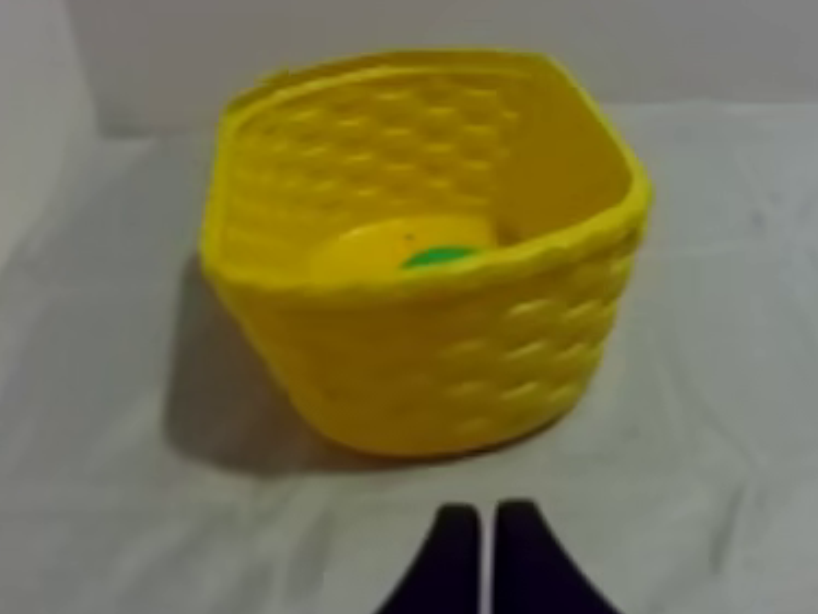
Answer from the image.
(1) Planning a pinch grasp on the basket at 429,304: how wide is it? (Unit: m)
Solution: 0.177
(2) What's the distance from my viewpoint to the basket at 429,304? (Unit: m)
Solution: 0.312
